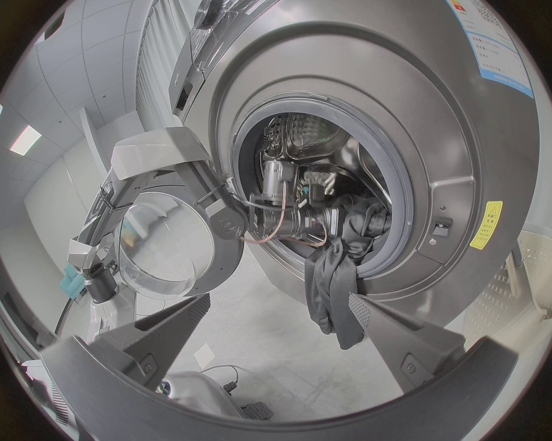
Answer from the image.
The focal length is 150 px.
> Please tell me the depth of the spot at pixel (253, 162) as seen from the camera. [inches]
around 12.0 inches
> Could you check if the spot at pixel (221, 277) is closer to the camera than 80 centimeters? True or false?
true
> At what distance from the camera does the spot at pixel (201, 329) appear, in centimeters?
around 57.3 centimeters
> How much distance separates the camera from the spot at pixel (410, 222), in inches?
around 4.9 inches
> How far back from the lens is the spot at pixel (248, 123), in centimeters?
around 18.9 centimeters
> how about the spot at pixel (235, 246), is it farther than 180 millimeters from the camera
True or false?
true
